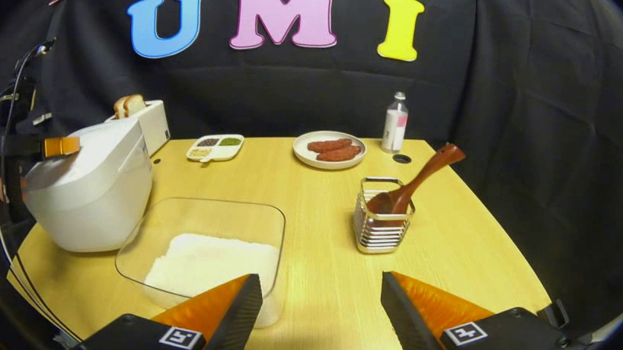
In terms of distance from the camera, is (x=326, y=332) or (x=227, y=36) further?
(x=227, y=36)

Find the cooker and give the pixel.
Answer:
(89, 195)

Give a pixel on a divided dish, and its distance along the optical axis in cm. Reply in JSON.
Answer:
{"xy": [215, 147], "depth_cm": 67.1}

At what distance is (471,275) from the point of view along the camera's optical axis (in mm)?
305

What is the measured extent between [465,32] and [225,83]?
987 mm

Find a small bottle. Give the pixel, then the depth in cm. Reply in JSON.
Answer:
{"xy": [394, 122], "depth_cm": 65.0}

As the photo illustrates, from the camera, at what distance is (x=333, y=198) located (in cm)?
50.3

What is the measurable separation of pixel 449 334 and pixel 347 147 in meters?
0.64

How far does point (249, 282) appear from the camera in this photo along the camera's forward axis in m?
0.13

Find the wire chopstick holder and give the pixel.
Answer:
(381, 227)

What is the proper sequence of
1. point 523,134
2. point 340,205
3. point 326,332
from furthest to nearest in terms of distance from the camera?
point 523,134
point 340,205
point 326,332

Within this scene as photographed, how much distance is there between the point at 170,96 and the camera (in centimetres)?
73.1

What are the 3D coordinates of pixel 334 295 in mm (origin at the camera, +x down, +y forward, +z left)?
(191, 300, -31)

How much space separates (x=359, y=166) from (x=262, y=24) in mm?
602

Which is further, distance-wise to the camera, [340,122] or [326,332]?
[340,122]

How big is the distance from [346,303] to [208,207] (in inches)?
10.13

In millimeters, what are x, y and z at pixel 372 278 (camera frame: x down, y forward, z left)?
(176, 325, -89)

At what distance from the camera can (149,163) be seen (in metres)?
0.45

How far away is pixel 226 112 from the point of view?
0.81 m

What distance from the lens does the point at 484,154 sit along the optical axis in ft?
2.67

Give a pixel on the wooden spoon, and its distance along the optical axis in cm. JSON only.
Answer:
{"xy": [416, 181], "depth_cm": 33.9}

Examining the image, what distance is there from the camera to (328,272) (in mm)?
339
